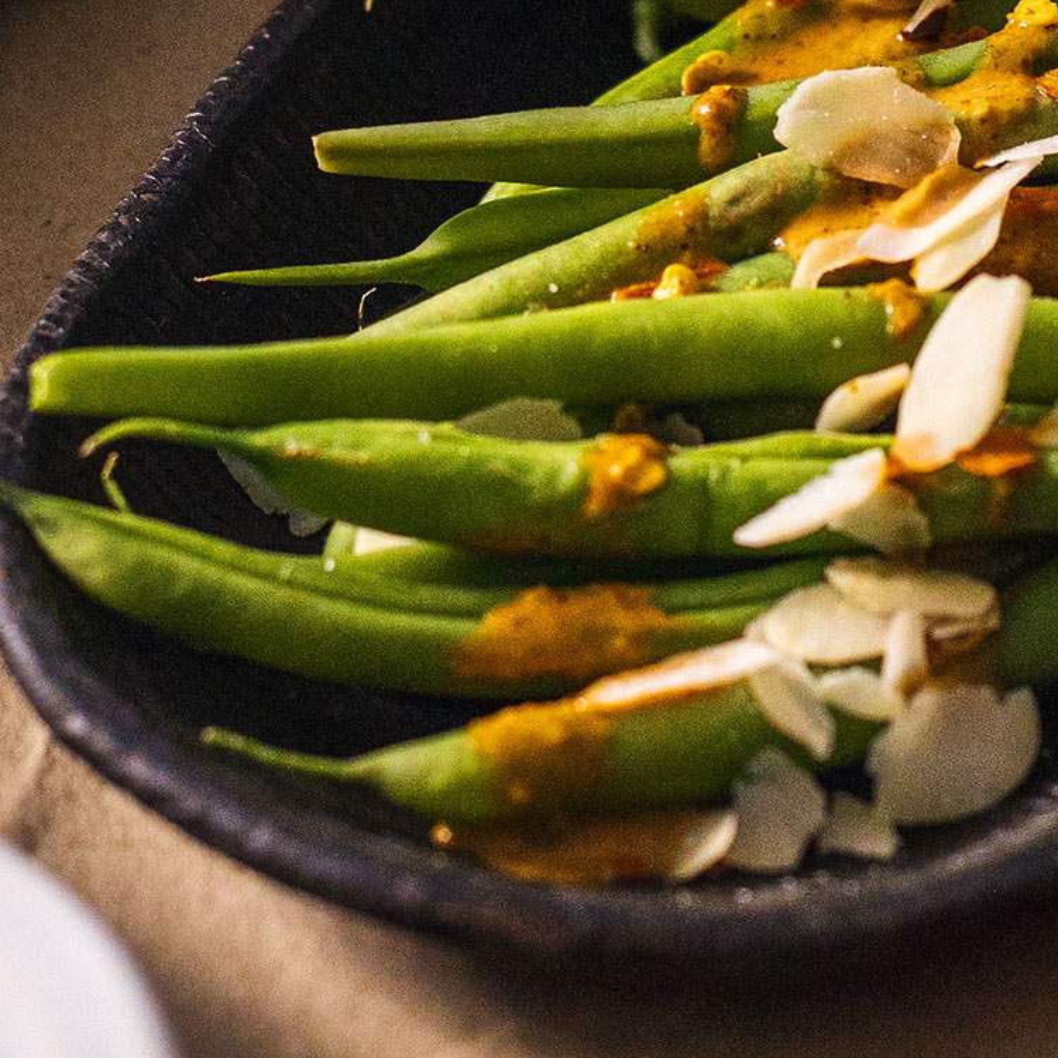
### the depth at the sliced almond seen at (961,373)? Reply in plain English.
Depth: 10.5 inches.

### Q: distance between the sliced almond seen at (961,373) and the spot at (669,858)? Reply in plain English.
Approximately 1.8 inches.

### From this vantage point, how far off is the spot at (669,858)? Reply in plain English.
10.0 inches or so.

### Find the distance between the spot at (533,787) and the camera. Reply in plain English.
Approximately 10.0 inches.

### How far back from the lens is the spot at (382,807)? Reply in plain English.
Looks like 10.0 inches.

